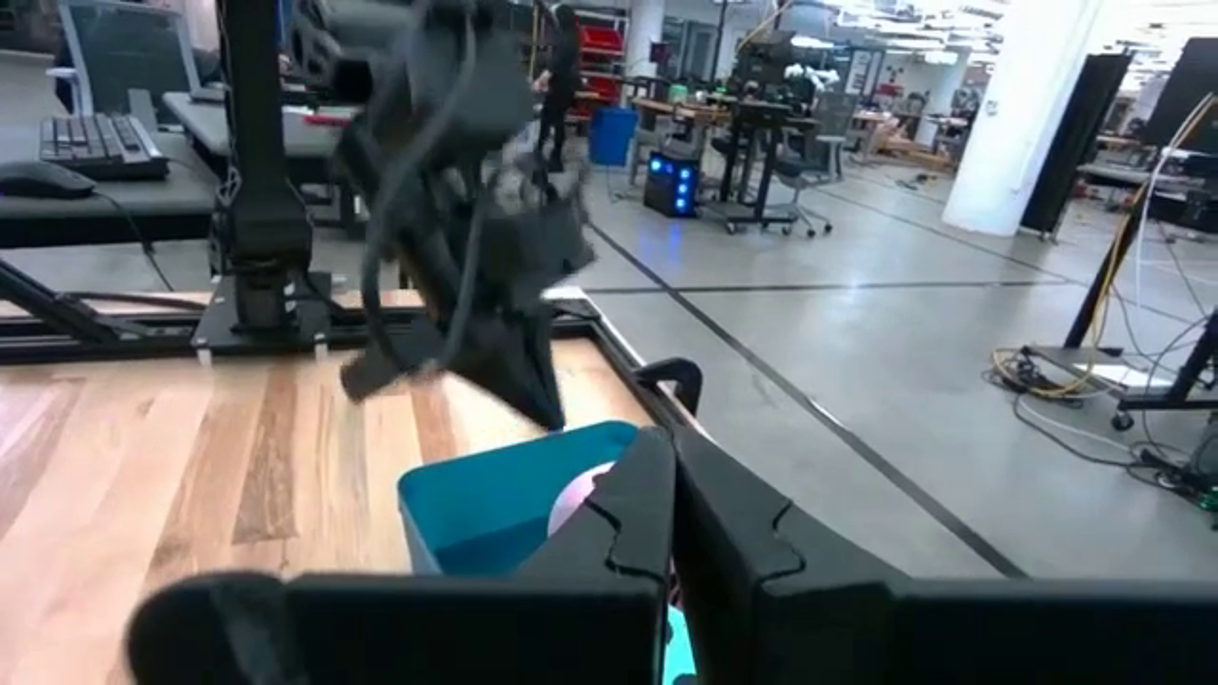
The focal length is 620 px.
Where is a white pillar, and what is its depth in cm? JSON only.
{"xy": [1055, 44], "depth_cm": 454.1}
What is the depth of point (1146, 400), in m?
2.558
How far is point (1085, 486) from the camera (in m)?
2.150
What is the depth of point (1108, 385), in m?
2.664
